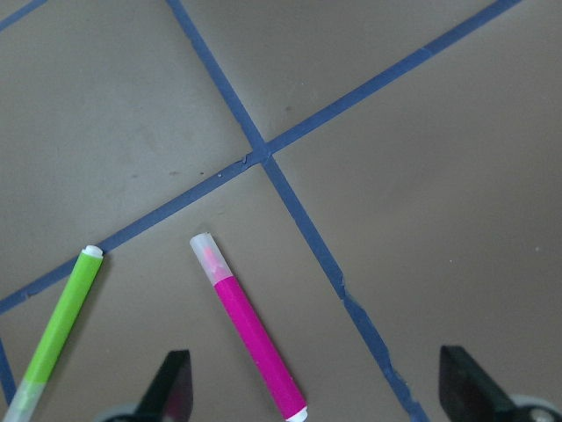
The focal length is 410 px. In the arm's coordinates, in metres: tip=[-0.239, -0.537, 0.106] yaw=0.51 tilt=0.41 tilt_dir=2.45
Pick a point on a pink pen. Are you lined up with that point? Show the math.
Pink pen: pixel (290, 400)
Spot straight below the gripper: (328, 344)
Error right in the picture ≈ -0.023 m
Error up in the picture ≈ -0.032 m
Picture right, in the arm's axes = (cos(yaw), sin(yaw)) = (cos(0.51), sin(0.51)) = (0.873, 0.488)
Picture up, in the arm's axes = (-sin(yaw), cos(yaw)) = (-0.488, 0.873)
Move = error right × picture right + error up × picture up = -0.023 × (0.873, 0.488) + (-0.032) × (-0.488, 0.873) = (-0.004, -0.039) m
Goal = tip + move = (-0.239, -0.537) + (-0.004, -0.039) = (-0.243, -0.576) m
Length of the move = √((-0.004)² + (-0.039)²) = 0.039 m
Lined up (within 0.02 m)? 0.039 ≥ 0.02, so no
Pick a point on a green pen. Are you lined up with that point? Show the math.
Green pen: pixel (44, 360)
Spot straight below the gripper: (328, 344)
Error right in the picture ≈ -0.192 m
Error up in the picture ≈ -0.008 m
Picture right, in the arm's axes = (cos(yaw), sin(yaw)) = (cos(0.51), sin(0.51)) = (0.873, 0.488)
Picture up, in the arm's axes = (-sin(yaw), cos(yaw)) = (-0.488, 0.873)
Move = error right × picture right + error up × picture up = -0.192 × (0.873, 0.488) + (-0.008) × (-0.488, 0.873) = (-0.164, -0.101) m
Goal = tip + move = (-0.239, -0.537) + (-0.164, -0.101) = (-0.403, -0.638) m
Length of the move = √((-0.164)² + (-0.101)²) = 0.193 m
Lined up (within 0.02 m)? 0.193 ≥ 0.02, so no
